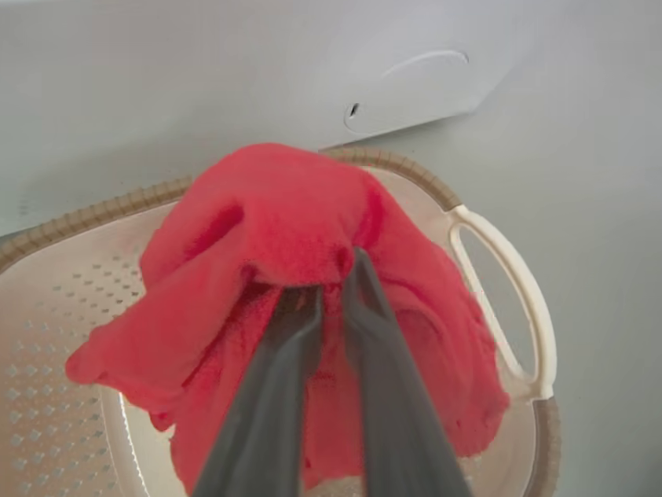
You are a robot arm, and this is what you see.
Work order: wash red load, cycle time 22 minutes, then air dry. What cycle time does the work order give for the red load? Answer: 22 minutes
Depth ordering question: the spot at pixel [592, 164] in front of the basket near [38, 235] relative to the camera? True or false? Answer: false
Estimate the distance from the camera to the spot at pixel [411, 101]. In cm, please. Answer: 33.7 cm
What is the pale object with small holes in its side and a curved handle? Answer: It is a basket.
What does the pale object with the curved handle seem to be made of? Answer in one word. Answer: Plastic
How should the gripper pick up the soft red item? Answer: Pinch a raised fold and lift
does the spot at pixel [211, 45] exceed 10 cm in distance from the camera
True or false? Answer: true
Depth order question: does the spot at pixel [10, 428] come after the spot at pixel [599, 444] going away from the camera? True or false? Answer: false
